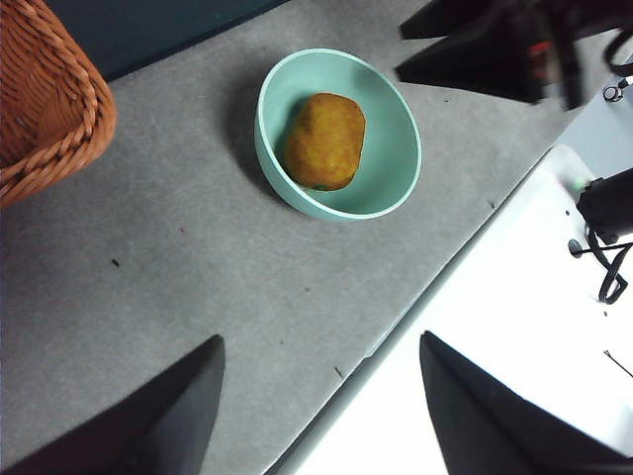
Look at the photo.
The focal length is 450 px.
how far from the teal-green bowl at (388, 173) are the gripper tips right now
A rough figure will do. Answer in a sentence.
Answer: The fingertips are 225 millimetres from the teal-green bowl.
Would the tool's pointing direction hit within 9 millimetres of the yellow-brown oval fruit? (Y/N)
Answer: N
